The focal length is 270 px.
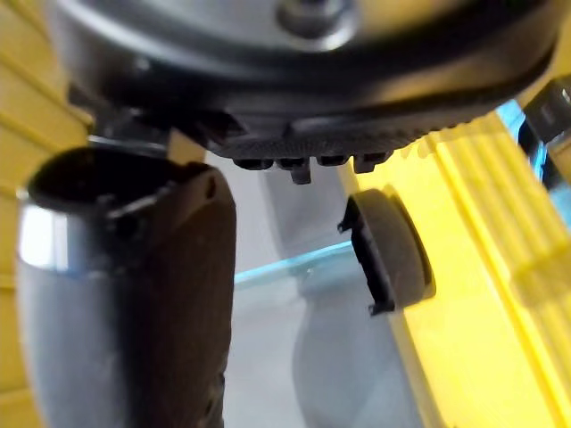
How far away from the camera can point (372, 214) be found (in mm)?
234

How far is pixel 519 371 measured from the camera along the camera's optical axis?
158mm

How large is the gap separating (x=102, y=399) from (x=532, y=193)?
187 mm

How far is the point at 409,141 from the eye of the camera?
0.238ft

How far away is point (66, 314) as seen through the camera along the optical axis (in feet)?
0.12

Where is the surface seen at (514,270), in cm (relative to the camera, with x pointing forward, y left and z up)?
(14.5, -12.1, -2.7)

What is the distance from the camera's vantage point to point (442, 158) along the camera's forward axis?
179 millimetres

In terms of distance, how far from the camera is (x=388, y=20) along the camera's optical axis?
41 millimetres

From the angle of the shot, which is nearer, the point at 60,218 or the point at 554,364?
the point at 60,218

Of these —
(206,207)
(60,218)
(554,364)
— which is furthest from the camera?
(554,364)

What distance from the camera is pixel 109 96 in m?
0.05

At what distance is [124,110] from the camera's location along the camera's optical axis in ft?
0.17

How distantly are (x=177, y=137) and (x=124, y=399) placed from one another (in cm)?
4.5

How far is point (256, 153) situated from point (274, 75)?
30 mm

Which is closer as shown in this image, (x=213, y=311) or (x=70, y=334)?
(x=70, y=334)

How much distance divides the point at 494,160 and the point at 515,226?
0.122 ft

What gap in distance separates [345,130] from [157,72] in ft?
0.13

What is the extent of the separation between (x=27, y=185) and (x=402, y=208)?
262 mm

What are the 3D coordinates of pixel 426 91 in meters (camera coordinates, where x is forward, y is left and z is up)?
(0.051, -0.026, 0.025)

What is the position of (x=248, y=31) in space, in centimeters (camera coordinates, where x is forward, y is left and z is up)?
(4.3, 0.7, 3.0)

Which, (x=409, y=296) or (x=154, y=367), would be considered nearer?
(x=154, y=367)

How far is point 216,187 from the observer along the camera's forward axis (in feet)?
0.19

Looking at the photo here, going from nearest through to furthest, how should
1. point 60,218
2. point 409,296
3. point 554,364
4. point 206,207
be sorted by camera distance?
point 60,218 → point 206,207 → point 554,364 → point 409,296
